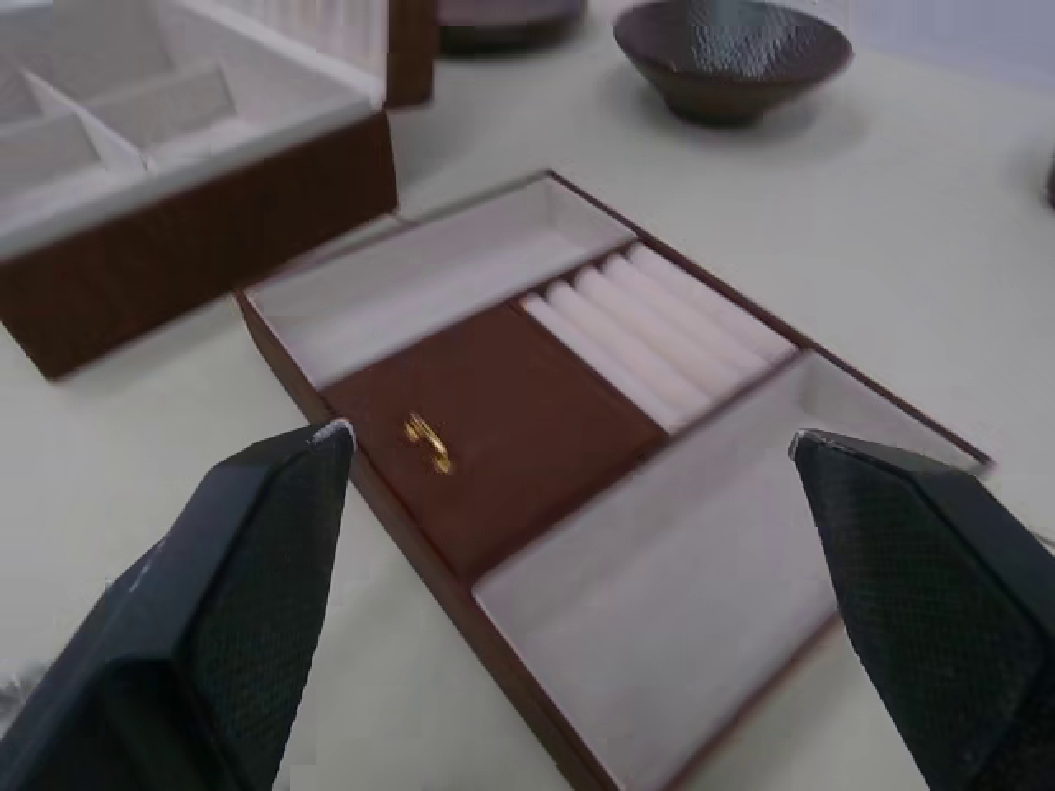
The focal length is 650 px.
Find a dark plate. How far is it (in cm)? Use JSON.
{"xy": [770, 48], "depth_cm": 41.4}
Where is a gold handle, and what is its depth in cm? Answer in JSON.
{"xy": [416, 429], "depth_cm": 19.7}
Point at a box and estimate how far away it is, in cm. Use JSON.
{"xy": [577, 412], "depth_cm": 20.6}
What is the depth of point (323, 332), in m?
0.265
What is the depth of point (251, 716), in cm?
6.5
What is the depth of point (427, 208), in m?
0.326
